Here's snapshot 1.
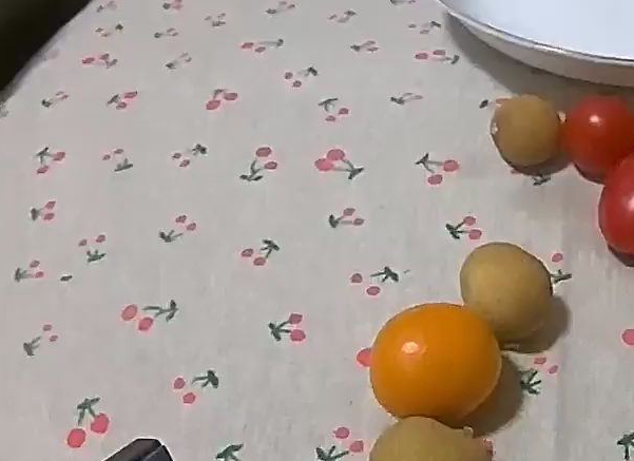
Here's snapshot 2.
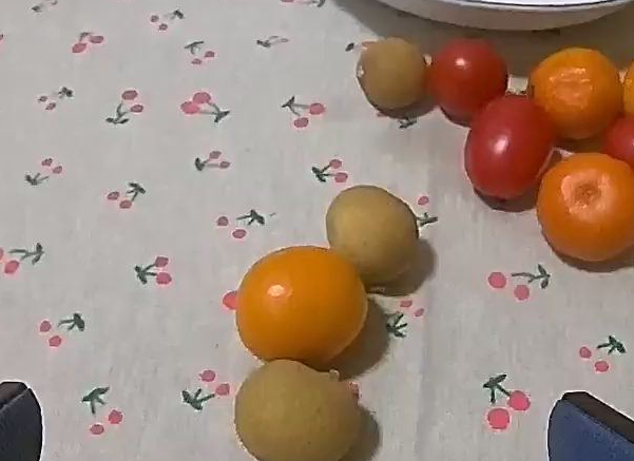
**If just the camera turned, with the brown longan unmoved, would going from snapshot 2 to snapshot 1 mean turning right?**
No

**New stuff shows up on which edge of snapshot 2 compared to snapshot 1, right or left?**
Right

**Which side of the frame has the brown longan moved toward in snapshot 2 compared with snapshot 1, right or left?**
Left

